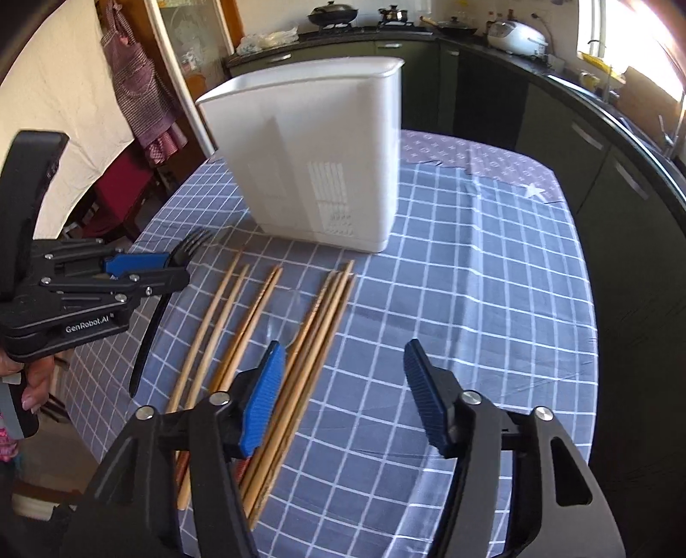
* **depth at pixel <502, 110>:** 74 cm
* **camera-to-pixel <317, 102> distance:** 12 cm
* **farther object (pixel <485, 357> | pixel <391, 267>):** pixel <391, 267>
* **distance from camera to pixel <392, 124>:** 14 cm
* **pixel <233, 325> ↔ pixel <334, 371> distance:** 10 cm
